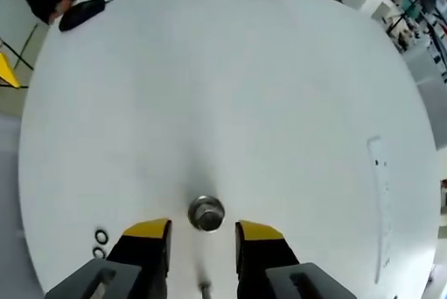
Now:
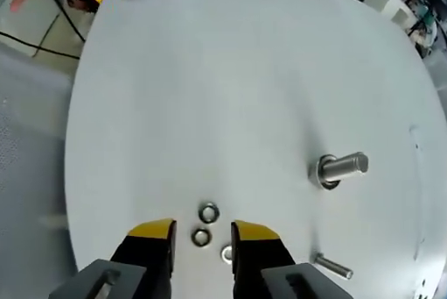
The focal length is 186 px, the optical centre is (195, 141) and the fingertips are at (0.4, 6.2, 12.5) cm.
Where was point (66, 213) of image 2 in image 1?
[23, 226]
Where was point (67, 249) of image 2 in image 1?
[27, 254]
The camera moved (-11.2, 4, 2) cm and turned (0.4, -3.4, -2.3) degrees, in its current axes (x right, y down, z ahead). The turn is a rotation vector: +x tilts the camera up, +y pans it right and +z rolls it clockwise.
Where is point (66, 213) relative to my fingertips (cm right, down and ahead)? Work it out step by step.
Match in image 1: (23, 226)
Lens distortion: too large to triangulate
Depth ≈ 16.1 cm
Right of the camera ≈ -14.7 cm
Down from the camera ≈ 8.1 cm
Offset = (right, down, depth) − fingertips = (-14.7, 8.1, 16.1) − (0.4, 6.2, 12.5) = (-15.1, 1.9, 3.6) cm
Between the fingers? no
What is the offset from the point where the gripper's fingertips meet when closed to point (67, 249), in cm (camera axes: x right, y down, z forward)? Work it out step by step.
Match in image 1: (27, 254)
Lens distortion: too large to triangulate
Depth ≈ 14.8 cm
Right of the camera ≈ -14.7 cm
Down from the camera ≈ 12.4 cm
Offset = (right, down, depth) − fingertips = (-14.7, 12.4, 14.8) − (0.4, 6.2, 12.5) = (-15.1, 6.2, 2.3) cm
Between the fingers? no
